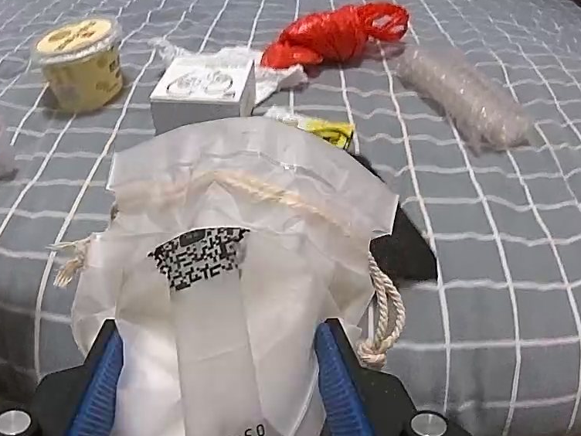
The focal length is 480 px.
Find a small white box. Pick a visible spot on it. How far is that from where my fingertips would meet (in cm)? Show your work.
Where the fingertips would meet: at (229, 347), depth ≈ 12.9 cm
Small white box: at (203, 90), depth ≈ 35.8 cm
Ahead = object depth − fingertip depth = 35.8 − 12.9 = 22.9 cm
Right of the fingertips ≈ -1.8 cm
Down from the fingertips ≈ -13.4 cm
Straight-line distance = √(ahead² + right² + down²) = √(22.9² + (-1.8)² + (-13.4)²) = 26.6 cm
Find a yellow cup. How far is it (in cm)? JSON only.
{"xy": [81, 63], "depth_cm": 38.3}
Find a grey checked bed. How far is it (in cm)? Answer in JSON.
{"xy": [562, 239], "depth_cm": 27.9}
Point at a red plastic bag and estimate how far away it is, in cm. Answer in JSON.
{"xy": [334, 34], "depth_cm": 42.4}
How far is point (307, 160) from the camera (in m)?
0.141
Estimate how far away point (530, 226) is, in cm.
29.0
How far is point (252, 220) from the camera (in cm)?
12.8
